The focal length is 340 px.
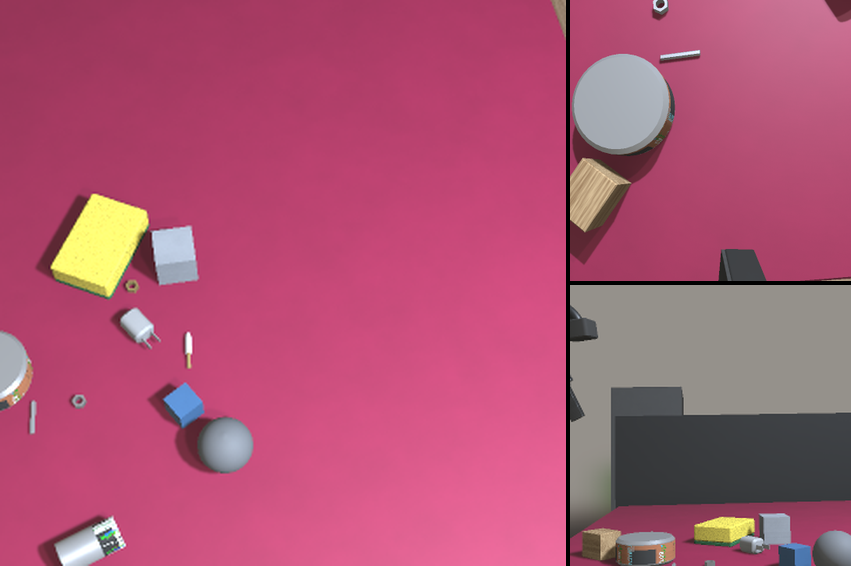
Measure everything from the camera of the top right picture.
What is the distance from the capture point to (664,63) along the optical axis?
12.20 inches

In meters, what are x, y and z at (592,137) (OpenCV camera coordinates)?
(-0.097, -0.002, 0.273)

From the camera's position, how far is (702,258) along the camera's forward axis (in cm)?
29.2

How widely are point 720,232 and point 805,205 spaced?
7.3 cm

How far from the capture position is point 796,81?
11.77 inches

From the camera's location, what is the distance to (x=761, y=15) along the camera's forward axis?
30.7 centimetres

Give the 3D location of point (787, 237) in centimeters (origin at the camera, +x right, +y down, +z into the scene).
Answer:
(6.2, 7.9, 28.8)

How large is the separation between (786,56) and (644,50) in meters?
0.127

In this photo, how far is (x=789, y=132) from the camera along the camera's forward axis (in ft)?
0.970

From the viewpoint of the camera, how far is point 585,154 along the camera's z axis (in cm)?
30.8

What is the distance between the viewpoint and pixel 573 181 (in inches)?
10.53

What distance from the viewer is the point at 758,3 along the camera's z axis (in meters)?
0.308

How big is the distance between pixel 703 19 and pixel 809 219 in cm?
19.5

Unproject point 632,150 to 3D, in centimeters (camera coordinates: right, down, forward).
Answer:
(-6.4, 0.9, 27.2)

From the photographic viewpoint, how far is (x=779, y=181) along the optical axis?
0.960 ft
